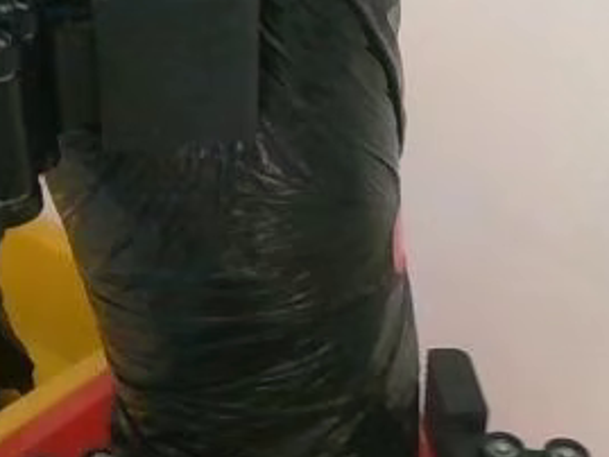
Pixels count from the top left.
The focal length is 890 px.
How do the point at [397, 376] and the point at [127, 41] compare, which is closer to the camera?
the point at [127, 41]
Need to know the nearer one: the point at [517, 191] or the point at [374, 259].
the point at [374, 259]
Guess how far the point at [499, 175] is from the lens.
12.9 in
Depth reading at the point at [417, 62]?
12.9 in
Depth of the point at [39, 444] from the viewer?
12.9 in
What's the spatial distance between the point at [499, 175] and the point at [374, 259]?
8.2 in
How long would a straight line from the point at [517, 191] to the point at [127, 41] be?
9.8 in
